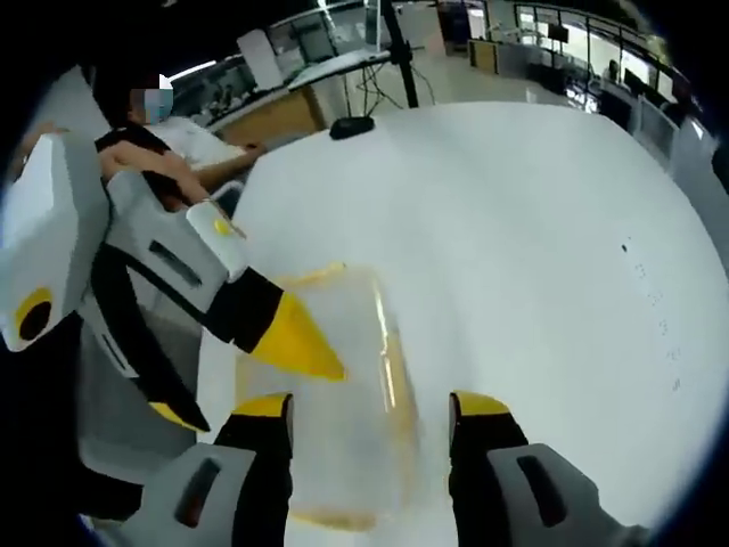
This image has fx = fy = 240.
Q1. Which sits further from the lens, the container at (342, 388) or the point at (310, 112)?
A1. the point at (310, 112)

